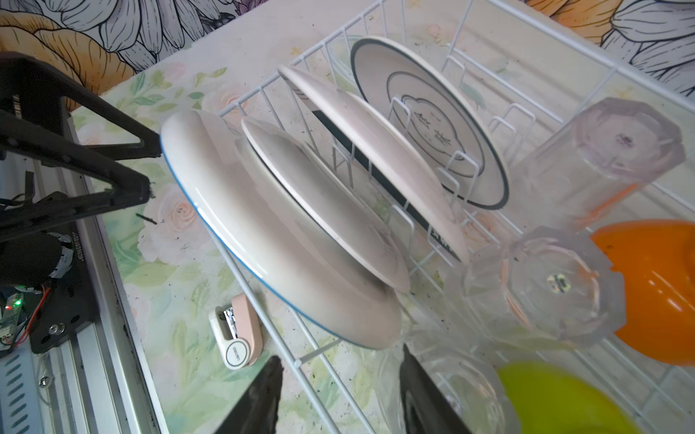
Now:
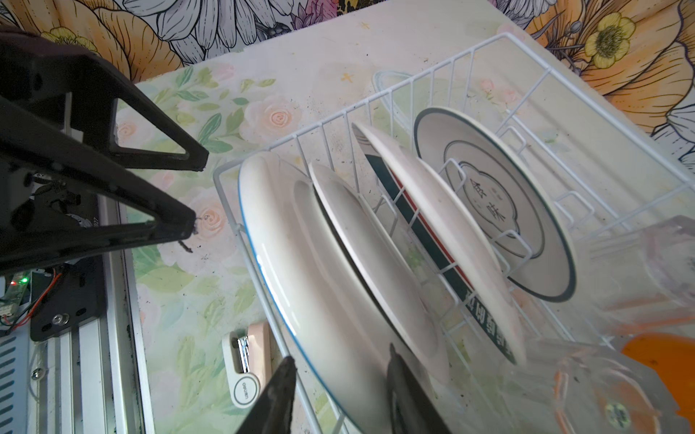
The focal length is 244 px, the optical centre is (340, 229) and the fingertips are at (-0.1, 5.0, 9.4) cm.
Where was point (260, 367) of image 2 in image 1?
[248, 332]
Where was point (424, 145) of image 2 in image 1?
[368, 89]
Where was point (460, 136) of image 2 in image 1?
[394, 67]
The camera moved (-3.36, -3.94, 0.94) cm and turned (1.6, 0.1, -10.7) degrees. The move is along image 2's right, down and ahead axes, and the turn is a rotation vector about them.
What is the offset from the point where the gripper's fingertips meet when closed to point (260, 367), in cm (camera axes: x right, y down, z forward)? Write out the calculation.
Same point in image 1: (248, 332)
Lens distortion: small
Without the rotation = (248, 332) rotated by (-1.6, -0.1, 10.7) degrees = (228, 321)
Shift in y = 321 - 367 = -46 px
Pixels from centre = 321 - 229 = 92 px
Depth = (focal length * move down - pixels from centre * move ahead) / shift = (244 * (-3.94) - 92 * 0.94) / (-46) = (-961.36 - 86.48) / (-46) = -1047.84 / (-46) = 22.8 cm
Right of the camera: about -7.4 cm
Down from the camera: about 12.1 cm
Offset = (right, down, depth) - fingertips = (-7.4, 12.1, 22.8) - (-0.1, 5.0, 9.4) = (-7.3, 7.1, 13.4) cm
If I closed now, would that point be between the fingertips? no
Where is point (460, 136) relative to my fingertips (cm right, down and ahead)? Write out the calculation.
Same point in image 1: (394, 67)
Lens distortion: small, but non-square pixels can throw off triangulation
Depth: about 17.7 cm
Right of the camera: about 8.8 cm
Down from the camera: about -6.4 cm
Offset = (right, down, depth) - fingertips = (8.8, -6.4, 17.7) - (-0.1, 5.0, 9.4) = (8.9, -11.4, 8.3) cm
If I closed now, would that point be between the fingertips? no
